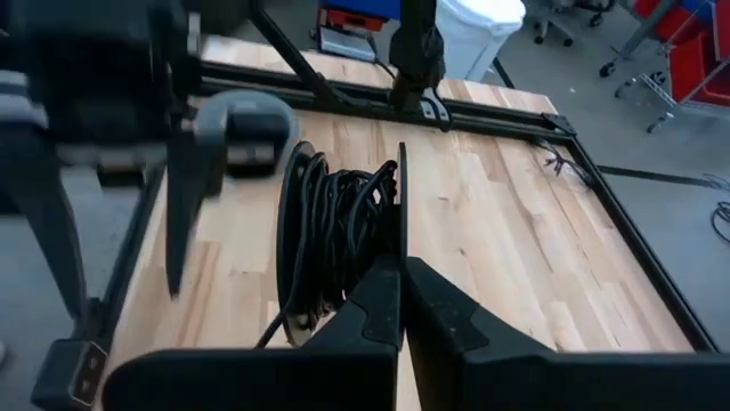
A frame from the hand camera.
1. What's the camera's distance to the surface at 580,70 in cm?
306.4 cm
2. What's the camera's distance to the surface at 103,251 in cm?
40.4 cm
3. What's the camera's distance to the black disc near 402,200 in cm?
12.0 cm
4. What's the camera's distance to the surface at 441,96 in cm?
74.7 cm
5. What's the camera's distance to the surface at 675,119 in cm?
291.1 cm
6. What's the camera's distance to the surface at 140,324 in cm?
36.1 cm
7. What's the range from the camera to the surface at 426,257 in cm?
49.9 cm
